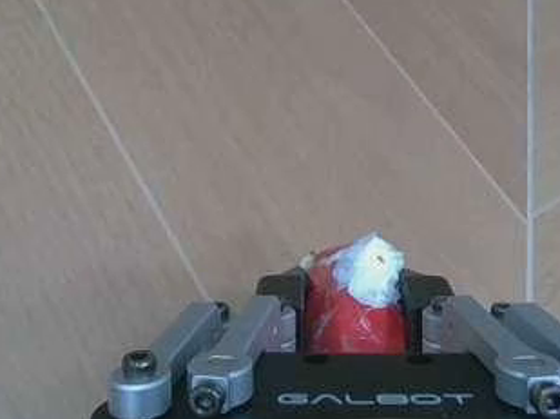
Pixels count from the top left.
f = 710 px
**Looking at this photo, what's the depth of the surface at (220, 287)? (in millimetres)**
Roughly 271 mm from the viewpoint.

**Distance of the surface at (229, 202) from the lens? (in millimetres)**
Looks like 290 mm.

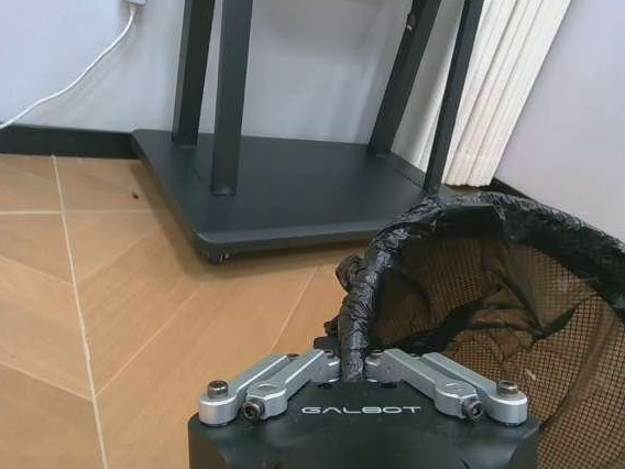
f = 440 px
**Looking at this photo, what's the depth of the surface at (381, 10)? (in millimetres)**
Roughly 1069 mm from the viewpoint.

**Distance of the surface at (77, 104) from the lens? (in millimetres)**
Looks like 865 mm.

